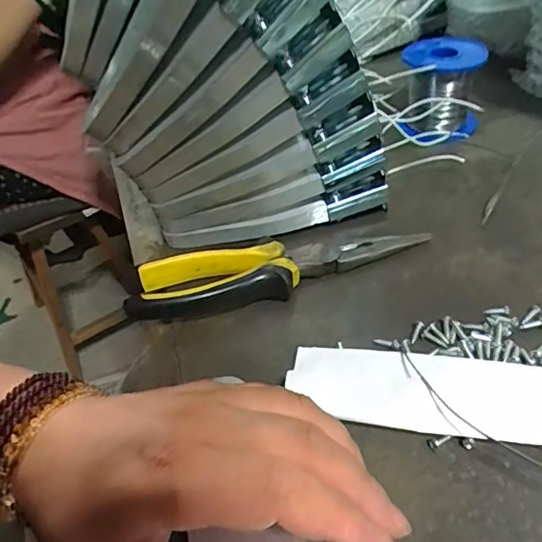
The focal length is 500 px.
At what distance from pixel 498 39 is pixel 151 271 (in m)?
0.434

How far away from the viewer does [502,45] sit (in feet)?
1.663

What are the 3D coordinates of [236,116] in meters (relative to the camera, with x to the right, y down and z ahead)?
(-0.020, -0.091, 0.294)

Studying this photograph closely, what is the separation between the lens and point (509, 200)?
0.354 metres

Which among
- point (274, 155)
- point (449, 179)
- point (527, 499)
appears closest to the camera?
point (527, 499)

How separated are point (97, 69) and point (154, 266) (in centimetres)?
19.3

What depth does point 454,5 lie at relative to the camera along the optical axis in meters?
0.560

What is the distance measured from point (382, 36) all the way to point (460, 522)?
51.1 centimetres

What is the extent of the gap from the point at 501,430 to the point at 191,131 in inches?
8.96

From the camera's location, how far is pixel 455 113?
0.433 meters

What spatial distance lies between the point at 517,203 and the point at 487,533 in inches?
8.96

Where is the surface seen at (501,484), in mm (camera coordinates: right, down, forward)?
(100, 93, 219)

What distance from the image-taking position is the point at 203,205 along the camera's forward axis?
333mm

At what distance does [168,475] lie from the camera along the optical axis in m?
0.168

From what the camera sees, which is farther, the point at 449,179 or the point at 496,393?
the point at 449,179

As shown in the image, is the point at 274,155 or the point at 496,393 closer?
the point at 496,393

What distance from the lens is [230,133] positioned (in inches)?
11.79

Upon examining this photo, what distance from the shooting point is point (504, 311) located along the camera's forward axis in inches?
11.11

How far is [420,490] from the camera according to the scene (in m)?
0.221

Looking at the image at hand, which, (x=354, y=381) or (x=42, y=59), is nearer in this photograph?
(x=354, y=381)

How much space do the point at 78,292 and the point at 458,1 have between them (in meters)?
1.177

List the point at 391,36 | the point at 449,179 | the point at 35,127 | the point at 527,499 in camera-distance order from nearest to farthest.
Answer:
the point at 527,499 → the point at 449,179 → the point at 391,36 → the point at 35,127

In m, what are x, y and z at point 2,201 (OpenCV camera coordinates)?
(-0.462, -0.120, 0.868)
